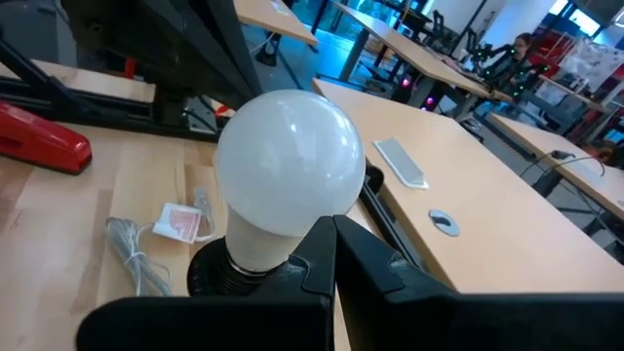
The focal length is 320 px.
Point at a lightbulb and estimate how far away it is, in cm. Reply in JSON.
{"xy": [291, 165], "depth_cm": 11.1}
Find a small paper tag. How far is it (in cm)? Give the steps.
Pixel: (176, 225)
Endpoints: (160, 217), (198, 227)
Apparent size = √((198 - 160)² + (227 - 217)²) = 39 px
Real size ≈ 5.0 cm
Depth = focal length · real size / apparent size = 320 · 5.0 / 39 = 41.0 cm
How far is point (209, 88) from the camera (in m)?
0.137
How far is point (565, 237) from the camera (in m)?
0.896
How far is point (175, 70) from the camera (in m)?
0.137
